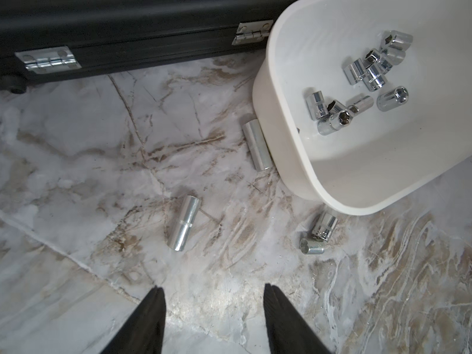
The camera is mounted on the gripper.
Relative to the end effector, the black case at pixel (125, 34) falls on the left.
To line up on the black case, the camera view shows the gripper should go up.
